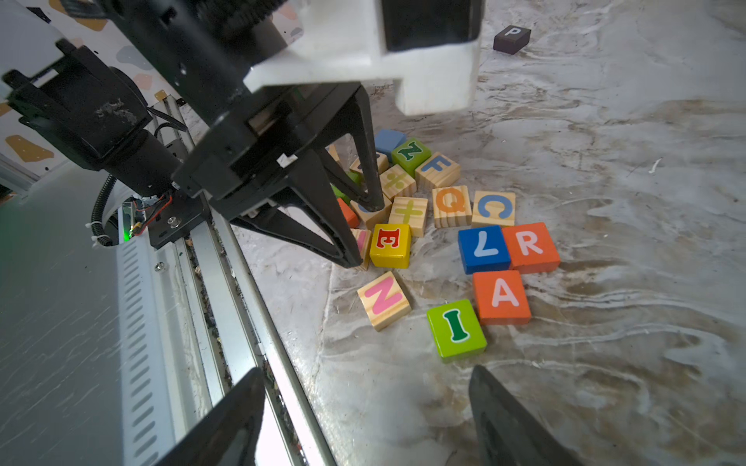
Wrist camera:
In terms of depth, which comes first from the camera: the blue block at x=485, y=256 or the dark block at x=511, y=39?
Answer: The blue block
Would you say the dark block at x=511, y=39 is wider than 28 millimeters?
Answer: Yes
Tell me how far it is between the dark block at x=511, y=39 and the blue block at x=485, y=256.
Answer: 28.1 centimeters
